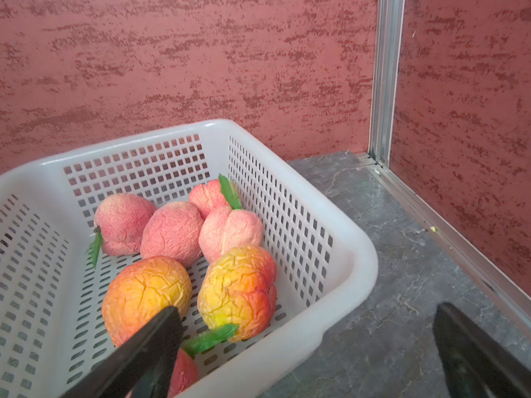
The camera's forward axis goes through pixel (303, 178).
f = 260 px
How far is the pink-red peach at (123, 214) from the closed-fingertip point along each camera axis (x right, y down, z forward)? Report x, y, z in centimeters, measured from the fingertips.
Answer: (-19.8, -0.9, 19.0)
